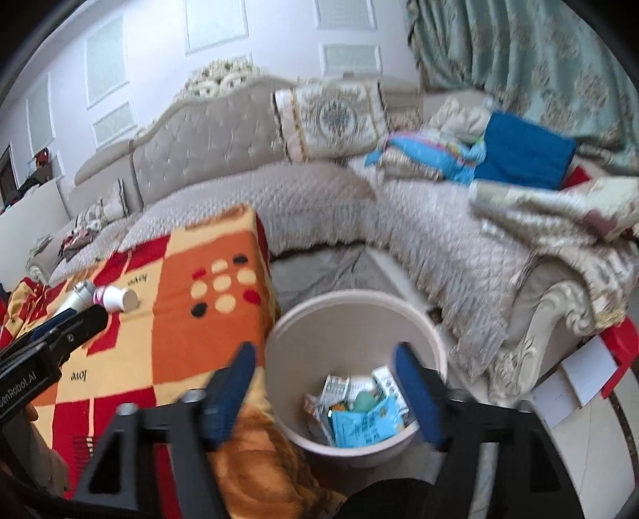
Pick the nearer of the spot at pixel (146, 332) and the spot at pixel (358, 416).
spot at pixel (146, 332)
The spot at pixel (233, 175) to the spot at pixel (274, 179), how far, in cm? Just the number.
49.1
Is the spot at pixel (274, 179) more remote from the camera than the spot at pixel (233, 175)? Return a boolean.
false
